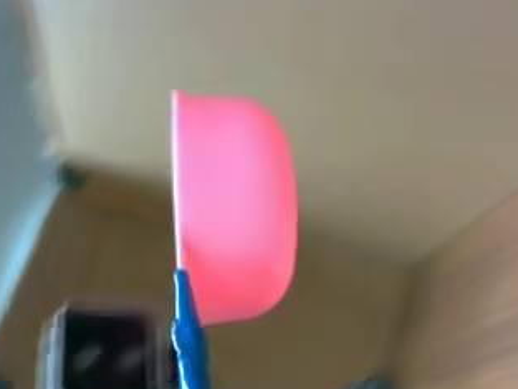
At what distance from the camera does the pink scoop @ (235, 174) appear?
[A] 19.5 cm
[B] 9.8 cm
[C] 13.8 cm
C
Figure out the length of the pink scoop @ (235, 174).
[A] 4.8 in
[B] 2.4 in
B
